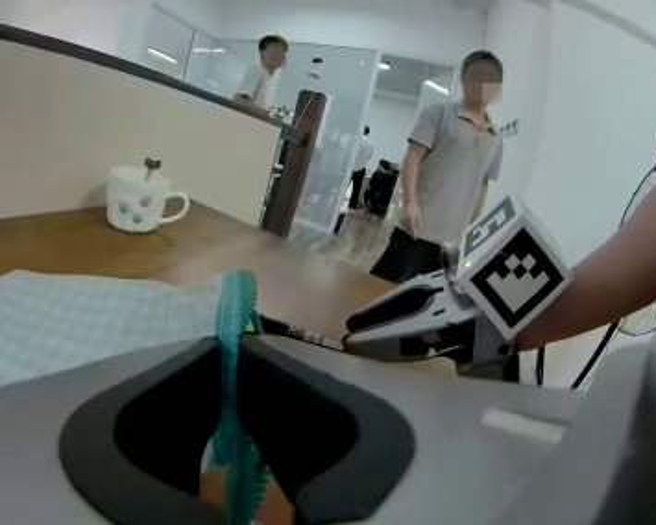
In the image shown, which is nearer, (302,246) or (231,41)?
(302,246)

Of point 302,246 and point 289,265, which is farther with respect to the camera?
point 302,246

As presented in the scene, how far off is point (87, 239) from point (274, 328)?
11.05 inches

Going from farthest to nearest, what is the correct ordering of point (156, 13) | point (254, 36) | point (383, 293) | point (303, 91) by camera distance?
point (254, 36)
point (156, 13)
point (303, 91)
point (383, 293)

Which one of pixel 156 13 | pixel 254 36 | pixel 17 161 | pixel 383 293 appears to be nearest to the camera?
pixel 17 161

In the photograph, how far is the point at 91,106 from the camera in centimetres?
28.0

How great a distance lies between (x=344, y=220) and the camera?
4.201 metres

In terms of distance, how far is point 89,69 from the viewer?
24.5cm

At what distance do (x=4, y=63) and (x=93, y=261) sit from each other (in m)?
0.293

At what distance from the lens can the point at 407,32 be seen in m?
2.768

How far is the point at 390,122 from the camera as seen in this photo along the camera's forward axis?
380.4 cm

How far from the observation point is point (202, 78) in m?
3.421

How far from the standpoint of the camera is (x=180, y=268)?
330 millimetres

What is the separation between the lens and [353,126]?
3389mm

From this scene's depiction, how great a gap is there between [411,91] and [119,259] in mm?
4286

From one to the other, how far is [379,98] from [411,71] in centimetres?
60.5

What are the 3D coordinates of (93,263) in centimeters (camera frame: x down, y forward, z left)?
(1.4, 25.4, 27.0)

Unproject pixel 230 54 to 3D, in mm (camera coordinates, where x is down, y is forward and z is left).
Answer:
(-3148, 3294, 1302)

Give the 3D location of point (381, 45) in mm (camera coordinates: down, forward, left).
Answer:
(-2560, 2896, -837)

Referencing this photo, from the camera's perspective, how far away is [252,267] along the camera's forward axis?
415 millimetres

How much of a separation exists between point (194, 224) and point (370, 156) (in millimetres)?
3802

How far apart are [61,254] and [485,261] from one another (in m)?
0.427

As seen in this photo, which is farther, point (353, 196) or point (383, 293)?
point (353, 196)
